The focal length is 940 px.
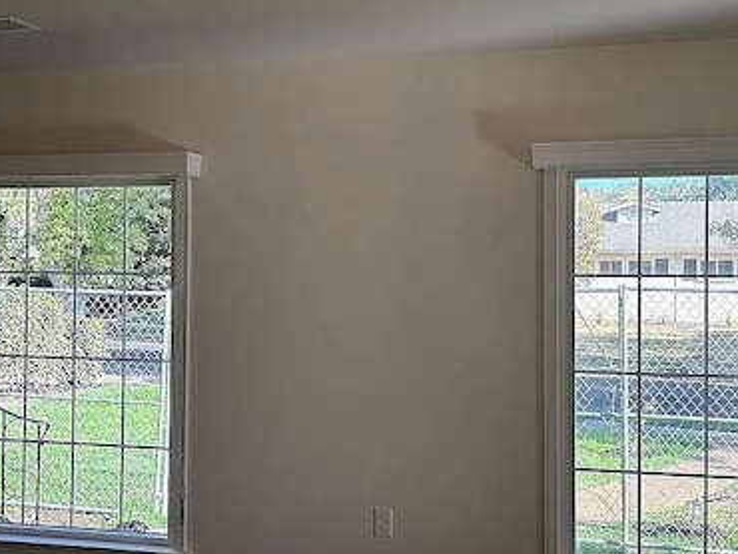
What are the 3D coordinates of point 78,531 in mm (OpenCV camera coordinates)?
(-1362, 1196, 4539)

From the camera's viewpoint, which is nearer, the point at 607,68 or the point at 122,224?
the point at 607,68

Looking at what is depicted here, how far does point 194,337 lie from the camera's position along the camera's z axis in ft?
14.1

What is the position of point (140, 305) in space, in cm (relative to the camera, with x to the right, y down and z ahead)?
(-106, 13, 446)

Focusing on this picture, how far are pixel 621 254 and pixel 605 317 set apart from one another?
10.8 inches

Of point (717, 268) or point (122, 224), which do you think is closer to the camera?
point (717, 268)

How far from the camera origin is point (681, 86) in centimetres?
370

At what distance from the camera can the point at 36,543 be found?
452 cm

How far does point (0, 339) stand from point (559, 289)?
8.95ft

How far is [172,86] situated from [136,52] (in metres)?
0.28

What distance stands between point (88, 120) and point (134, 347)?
1.08 metres

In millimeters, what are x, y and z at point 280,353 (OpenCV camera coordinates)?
(-390, 338, 4189)

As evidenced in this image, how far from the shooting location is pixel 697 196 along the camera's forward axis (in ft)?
12.3

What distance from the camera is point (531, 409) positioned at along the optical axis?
12.8 feet

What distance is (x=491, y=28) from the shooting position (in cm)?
353

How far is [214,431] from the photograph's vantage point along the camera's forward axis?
4279mm

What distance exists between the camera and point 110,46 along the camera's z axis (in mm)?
3969

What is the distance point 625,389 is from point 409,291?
0.99 m

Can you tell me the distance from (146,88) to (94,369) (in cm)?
135

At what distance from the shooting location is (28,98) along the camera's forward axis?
4.52 meters
